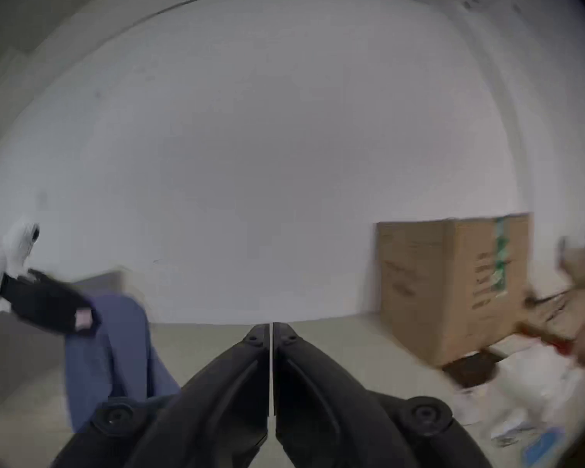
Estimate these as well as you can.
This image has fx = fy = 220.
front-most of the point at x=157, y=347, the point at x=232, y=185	the point at x=157, y=347
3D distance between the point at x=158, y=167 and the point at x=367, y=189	122.3 centimetres
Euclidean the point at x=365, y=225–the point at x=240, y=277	73.6 centimetres
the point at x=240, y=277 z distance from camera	114.2 centimetres
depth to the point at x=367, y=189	115.5 centimetres
